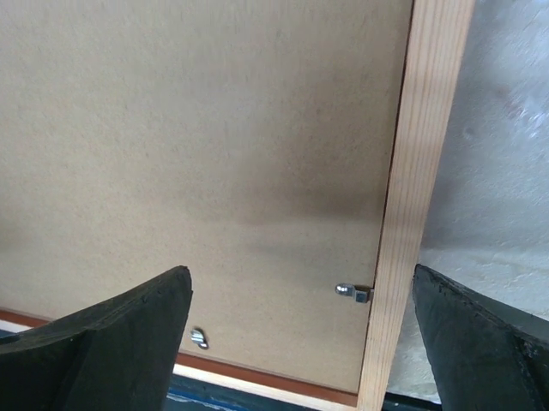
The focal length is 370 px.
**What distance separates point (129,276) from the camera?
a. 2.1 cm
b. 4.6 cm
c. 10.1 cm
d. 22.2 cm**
d

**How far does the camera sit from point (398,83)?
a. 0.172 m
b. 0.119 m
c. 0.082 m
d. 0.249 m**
b

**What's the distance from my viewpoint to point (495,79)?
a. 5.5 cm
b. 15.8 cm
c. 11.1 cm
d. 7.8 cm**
c

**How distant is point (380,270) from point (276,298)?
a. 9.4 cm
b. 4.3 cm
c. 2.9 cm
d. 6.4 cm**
d

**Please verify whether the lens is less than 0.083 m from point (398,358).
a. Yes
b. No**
b

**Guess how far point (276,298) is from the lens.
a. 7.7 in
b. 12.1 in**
a

